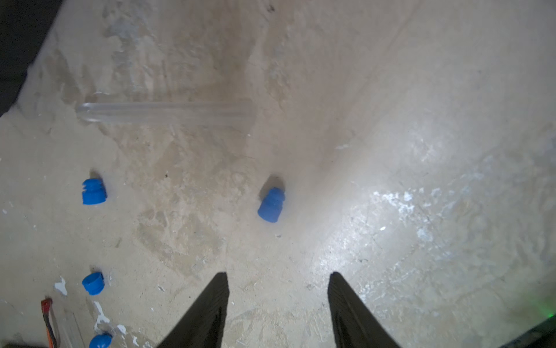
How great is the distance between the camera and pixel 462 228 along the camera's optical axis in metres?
0.12

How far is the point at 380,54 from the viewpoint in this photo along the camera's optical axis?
0.11 metres

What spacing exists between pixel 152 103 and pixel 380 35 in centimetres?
16.0

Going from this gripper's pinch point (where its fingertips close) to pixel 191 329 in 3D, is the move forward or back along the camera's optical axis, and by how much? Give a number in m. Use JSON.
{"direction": "back", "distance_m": 0.033}

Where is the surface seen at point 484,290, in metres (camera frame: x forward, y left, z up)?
(0.133, -0.143, -0.075)

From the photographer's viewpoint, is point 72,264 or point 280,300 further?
point 72,264

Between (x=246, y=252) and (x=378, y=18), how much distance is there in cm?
17.6

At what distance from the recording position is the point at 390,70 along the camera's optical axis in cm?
11.0

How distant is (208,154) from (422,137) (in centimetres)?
14.5

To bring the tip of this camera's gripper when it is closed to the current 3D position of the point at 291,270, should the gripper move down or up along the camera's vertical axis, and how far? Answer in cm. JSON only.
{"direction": "down", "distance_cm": 2.6}

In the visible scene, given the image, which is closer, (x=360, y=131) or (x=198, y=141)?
(x=360, y=131)

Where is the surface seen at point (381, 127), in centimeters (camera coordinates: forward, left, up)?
(12.0, -6.4, 2.6)

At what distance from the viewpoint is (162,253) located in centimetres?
19.5

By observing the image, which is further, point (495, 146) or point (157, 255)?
point (157, 255)

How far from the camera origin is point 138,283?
0.713 feet

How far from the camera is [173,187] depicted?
0.17 metres

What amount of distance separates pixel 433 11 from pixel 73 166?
0.30 m

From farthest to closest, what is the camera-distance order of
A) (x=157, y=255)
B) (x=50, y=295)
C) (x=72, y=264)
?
(x=50, y=295) > (x=72, y=264) > (x=157, y=255)

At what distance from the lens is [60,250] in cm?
23.5

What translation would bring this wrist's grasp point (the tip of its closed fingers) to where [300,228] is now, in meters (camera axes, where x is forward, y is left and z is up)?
(0.057, -0.018, 0.011)

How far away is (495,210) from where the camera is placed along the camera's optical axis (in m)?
0.12

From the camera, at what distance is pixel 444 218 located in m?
0.13

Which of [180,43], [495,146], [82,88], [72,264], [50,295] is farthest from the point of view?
[50,295]

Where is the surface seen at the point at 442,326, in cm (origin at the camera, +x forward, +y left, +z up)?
(14.8, -12.6, -10.8)

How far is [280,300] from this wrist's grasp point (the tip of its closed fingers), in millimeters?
99

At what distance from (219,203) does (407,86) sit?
150 mm

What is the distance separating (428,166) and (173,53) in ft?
0.60
